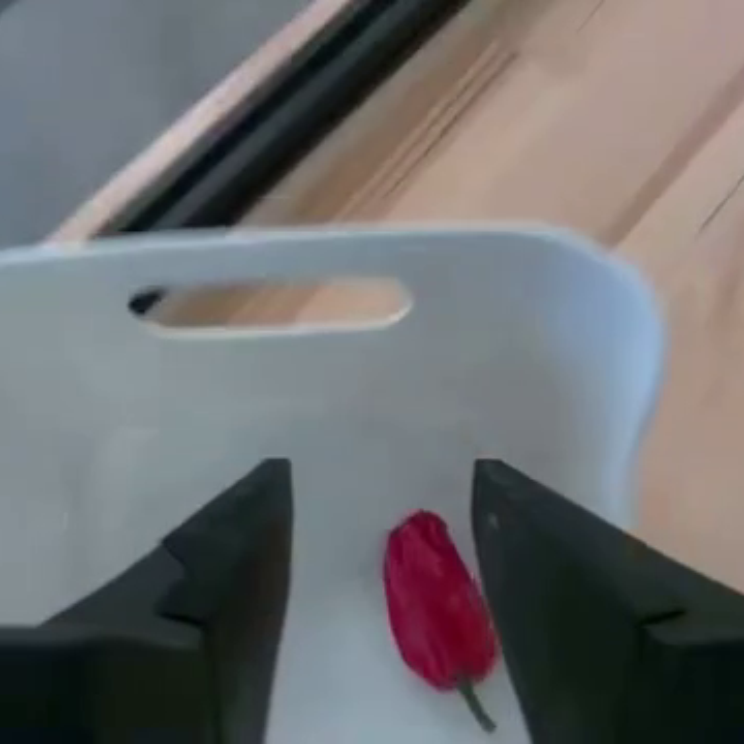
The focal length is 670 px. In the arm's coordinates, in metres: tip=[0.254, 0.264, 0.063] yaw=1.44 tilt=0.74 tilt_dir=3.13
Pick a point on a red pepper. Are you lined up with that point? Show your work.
Red pepper: pixel (439, 602)
Spot straight below the gripper: (399, 548)
Gap right in the image ≈ 0.010 m
Gap up in the image ≈ -0.013 m
Image right, in the arm's axes = (cos(yaw), sin(yaw)) = (cos(1.44), sin(1.44)) = (0.130, 0.991)
Image up, in the arm's axes = (-sin(yaw), cos(yaw)) = (-0.991, 0.130)
Move = gap right × image right + gap up × image up = 0.010 × (0.130, 0.991) + (-0.013) × (-0.991, 0.130) = (0.014, 0.008) m
Goal = tip + move = (0.254, 0.264) + (0.014, 0.008) = (0.268, 0.272) m
Length of the move = √(0.014² + 0.008²) = 0.016 m
Lined up (within 0.02 m)? 0.016 < 0.02, so yes
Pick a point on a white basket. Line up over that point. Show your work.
White basket: pixel (38, 443)
Spot straight below the gripper: (399, 548)
Gap right in the image ≈ -0.086 m
Gap up in the image ≈ 0.024 m
Image right, in the arm's axes = (cos(yaw), sin(yaw)) = (cos(1.44), sin(1.44)) = (0.130, 0.991)
Image up, in the arm's axes = (-sin(yaw), cos(yaw)) = (-0.991, 0.130)
Move = gap right × image right + gap up × image up = -0.086 × (0.130, 0.991) + 0.024 × (-0.991, 0.130) = (-0.035, -0.082) m
Goal = tip + move = (0.254, 0.264) + (-0.035, -0.082) = (0.219, 0.182) m
Length of the move = √((-0.035)² + (-0.082)²) = 0.089 m
Lined up already (within 0.02 m)? 0.089 ≥ 0.02, so no
